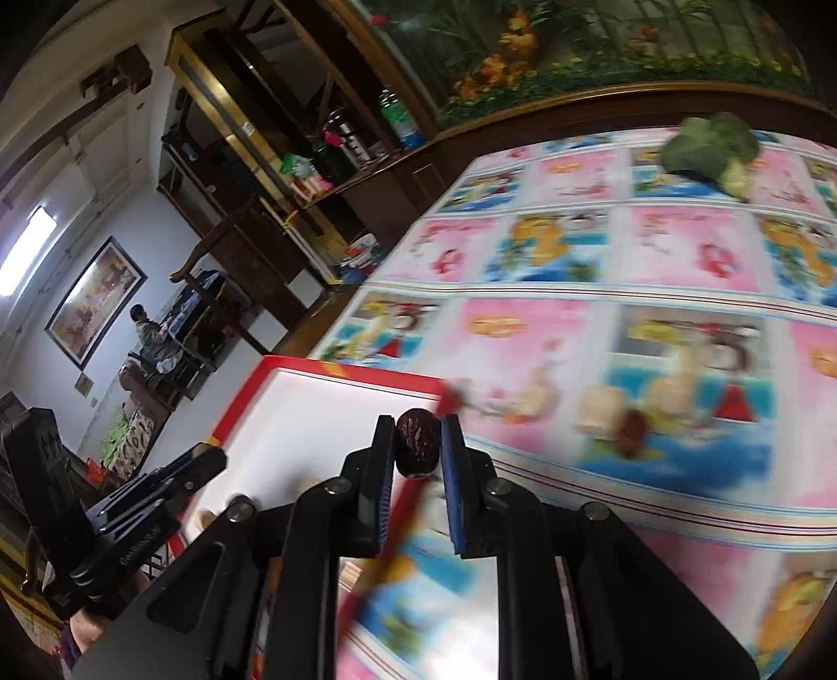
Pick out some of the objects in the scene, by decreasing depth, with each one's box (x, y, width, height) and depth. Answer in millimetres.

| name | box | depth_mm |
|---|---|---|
| wooden chair | [128, 350, 60, 60] | 3158 |
| green plastic bottle | [379, 88, 47, 62] | 1111 |
| wooden chair | [169, 195, 104, 160] | 973 |
| red-rimmed white tray | [171, 356, 284, 198] | 296 |

